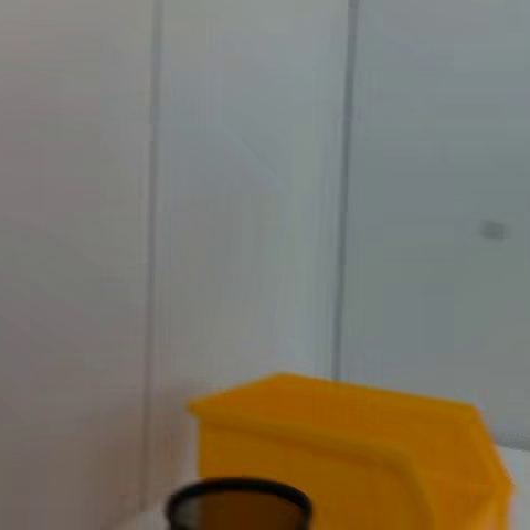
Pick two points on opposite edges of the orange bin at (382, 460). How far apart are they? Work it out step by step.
Real size ≈ 23.8 cm
Edge pixels: (199, 435), (511, 486)
Size in pixels = sqrt((511 - 199)^2 + (486 - 435)^2) = 316 px
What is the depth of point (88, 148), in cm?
51.6
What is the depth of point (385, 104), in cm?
89.3
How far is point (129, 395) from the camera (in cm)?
57.3
